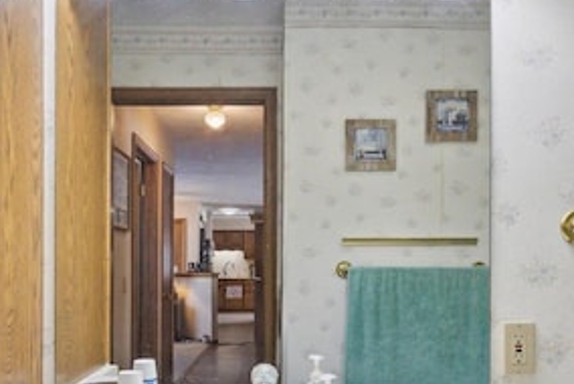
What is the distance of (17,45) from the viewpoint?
3.98 feet

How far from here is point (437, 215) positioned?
1368mm

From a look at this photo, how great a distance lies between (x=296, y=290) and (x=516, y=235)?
19.6 inches

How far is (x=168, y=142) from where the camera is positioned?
1.45 metres

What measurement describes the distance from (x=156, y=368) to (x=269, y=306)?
0.98 feet

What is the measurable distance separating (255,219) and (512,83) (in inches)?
25.0

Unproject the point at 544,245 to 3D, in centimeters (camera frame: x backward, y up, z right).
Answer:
(-134, -12, 56)

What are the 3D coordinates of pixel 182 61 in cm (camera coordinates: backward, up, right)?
(-144, 29, -24)

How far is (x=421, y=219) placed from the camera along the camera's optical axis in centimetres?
137

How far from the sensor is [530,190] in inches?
53.3

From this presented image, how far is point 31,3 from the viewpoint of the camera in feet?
4.29

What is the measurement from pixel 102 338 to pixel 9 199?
0.42 metres

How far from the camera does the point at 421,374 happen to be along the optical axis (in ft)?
4.35

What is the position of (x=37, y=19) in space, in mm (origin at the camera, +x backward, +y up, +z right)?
(-1341, 361, -535)

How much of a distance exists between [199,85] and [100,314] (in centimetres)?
58

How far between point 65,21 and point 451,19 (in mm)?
861

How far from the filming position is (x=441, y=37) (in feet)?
4.64

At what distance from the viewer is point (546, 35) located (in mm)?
1396
